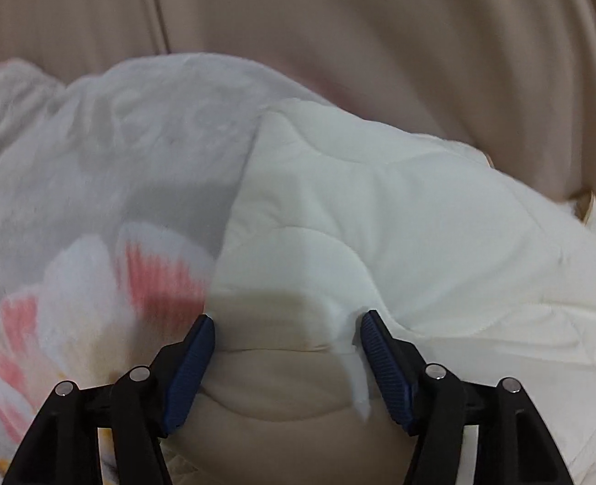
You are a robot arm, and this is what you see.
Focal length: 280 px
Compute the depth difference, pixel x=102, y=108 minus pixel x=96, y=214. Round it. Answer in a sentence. The depth gap between pixel x=96, y=214 and the farther pixel x=102, y=108 is 0.02 m.
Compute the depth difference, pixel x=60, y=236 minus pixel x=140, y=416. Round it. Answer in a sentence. The depth gap between pixel x=140, y=416 and the farther pixel x=60, y=236 is 0.07 m.
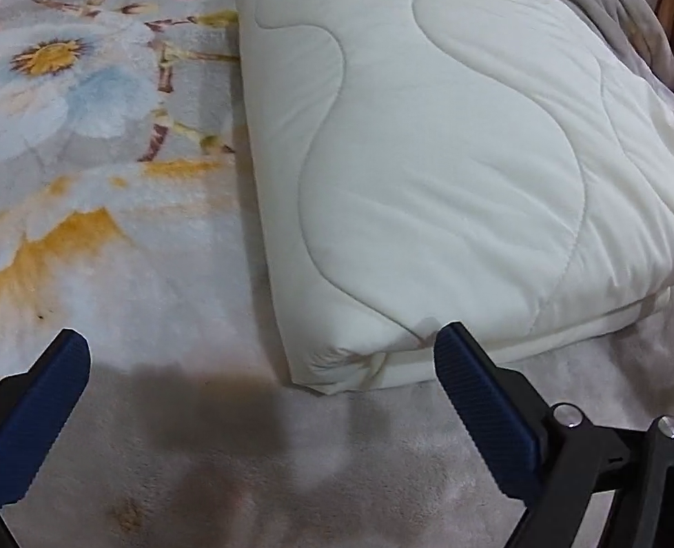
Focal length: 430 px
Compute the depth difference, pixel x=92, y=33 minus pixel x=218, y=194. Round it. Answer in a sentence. The depth gap between pixel x=218, y=194 and the farther pixel x=92, y=33 is 0.06 m.
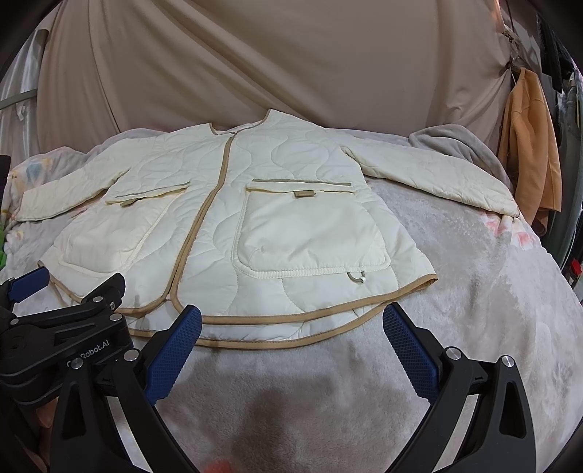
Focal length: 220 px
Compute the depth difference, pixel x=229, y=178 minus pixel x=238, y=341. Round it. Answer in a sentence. The depth gap between pixel x=238, y=341 and the farther pixel x=229, y=178 is 0.18 m.
